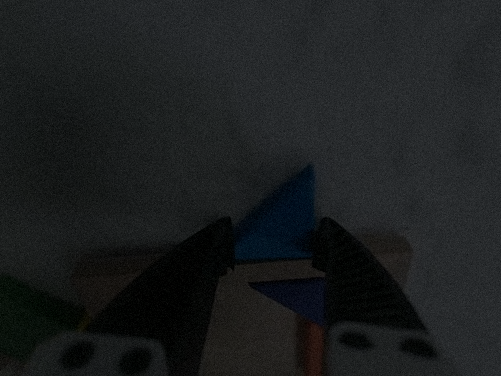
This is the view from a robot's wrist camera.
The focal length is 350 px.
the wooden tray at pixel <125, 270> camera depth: 4.9 inches
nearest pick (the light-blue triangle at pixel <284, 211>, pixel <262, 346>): The light-blue triangle at pixel <284, 211>
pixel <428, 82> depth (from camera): 3.9 inches
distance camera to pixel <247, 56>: 3.7 inches
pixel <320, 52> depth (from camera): 3.7 inches
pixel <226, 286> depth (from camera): 5.4 inches
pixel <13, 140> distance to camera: 4.1 inches
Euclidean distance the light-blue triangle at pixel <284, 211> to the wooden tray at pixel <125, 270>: 2.3 inches
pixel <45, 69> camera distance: 3.6 inches
